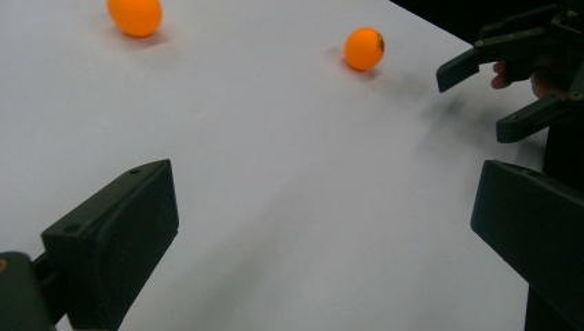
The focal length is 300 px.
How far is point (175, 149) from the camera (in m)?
0.193
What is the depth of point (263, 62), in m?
0.276
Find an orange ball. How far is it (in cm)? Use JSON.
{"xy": [365, 44], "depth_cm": 28.5}
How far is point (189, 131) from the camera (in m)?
0.205
